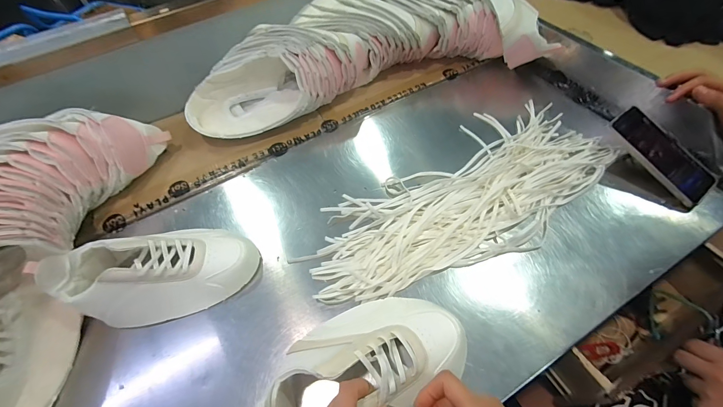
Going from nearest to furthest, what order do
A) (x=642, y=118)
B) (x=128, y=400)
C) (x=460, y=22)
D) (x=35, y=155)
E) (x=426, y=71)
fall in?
(x=128, y=400) → (x=35, y=155) → (x=642, y=118) → (x=460, y=22) → (x=426, y=71)

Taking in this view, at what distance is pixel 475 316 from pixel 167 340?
404mm

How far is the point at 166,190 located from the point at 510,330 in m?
0.570

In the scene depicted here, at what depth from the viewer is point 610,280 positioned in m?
0.411

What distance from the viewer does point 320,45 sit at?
1.841 ft

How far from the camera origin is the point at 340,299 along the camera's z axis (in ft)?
1.382

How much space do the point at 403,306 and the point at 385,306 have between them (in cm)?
2.3

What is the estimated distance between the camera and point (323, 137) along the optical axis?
0.599 metres

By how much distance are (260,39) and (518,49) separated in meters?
0.484

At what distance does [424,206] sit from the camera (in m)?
0.485

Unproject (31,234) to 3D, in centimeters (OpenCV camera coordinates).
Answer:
(-42.2, 3.9, 39.7)

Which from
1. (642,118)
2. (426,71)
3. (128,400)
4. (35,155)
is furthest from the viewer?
(426,71)

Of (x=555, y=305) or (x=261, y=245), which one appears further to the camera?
(x=261, y=245)

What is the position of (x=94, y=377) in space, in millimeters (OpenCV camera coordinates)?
(-345, 225, 403)

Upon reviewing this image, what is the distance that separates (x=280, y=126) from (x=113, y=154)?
271 mm

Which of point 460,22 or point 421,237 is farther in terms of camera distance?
point 460,22

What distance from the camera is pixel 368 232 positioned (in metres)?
0.464

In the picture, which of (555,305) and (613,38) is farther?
(613,38)

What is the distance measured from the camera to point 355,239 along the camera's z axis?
0.463 meters

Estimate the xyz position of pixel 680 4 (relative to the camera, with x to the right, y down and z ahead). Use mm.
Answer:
(647, -403, 630)

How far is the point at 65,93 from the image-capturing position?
21.51 inches

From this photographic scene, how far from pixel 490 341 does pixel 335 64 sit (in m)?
0.516

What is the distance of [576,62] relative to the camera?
0.583 meters
